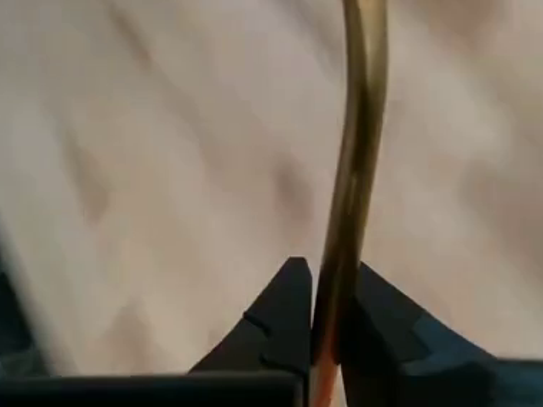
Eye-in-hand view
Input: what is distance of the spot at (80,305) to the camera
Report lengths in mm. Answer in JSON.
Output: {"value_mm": 360}
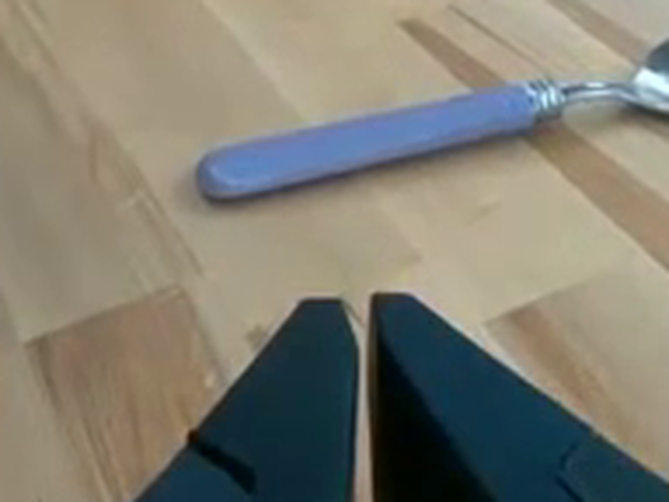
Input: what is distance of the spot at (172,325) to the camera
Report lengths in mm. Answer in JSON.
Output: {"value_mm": 253}
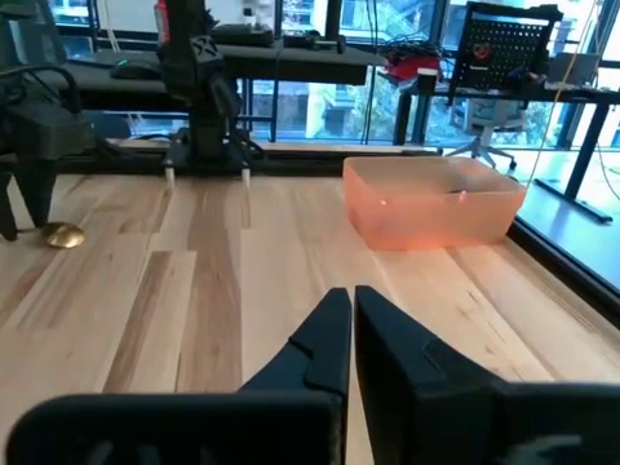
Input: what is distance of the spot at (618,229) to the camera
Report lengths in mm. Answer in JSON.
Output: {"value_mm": 2643}
